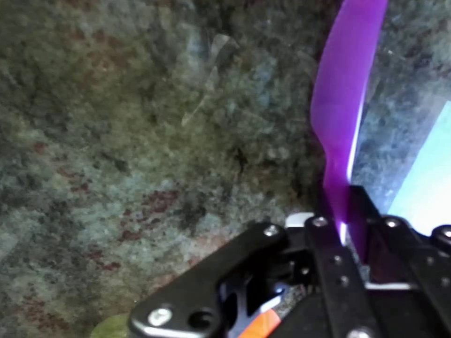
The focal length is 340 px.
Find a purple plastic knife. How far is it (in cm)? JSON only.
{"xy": [348, 54], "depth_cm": 13.2}
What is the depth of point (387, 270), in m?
0.112
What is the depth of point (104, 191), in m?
0.162
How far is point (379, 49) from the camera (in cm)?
14.9
